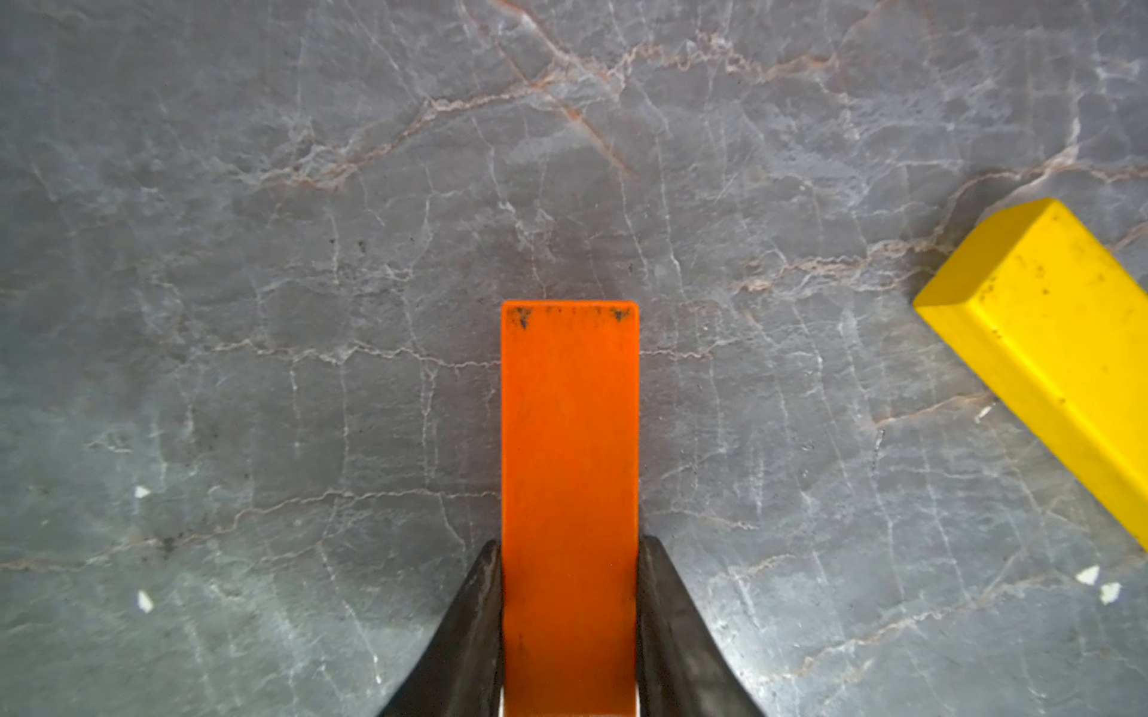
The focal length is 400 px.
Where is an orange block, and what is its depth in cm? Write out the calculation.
Position in the image: (583, 382)
Edges: (503, 509), (637, 509)
Span in the image = 637 - 503 = 134 px
True span ≈ 2.6 cm
Distance = focal length · true span / span in the image = 400 · 2.6 / 134 = 7.8 cm
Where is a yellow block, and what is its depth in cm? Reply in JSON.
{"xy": [1034, 305], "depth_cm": 8.2}
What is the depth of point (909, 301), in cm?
9.4
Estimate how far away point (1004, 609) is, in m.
0.097
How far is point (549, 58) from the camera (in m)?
0.090
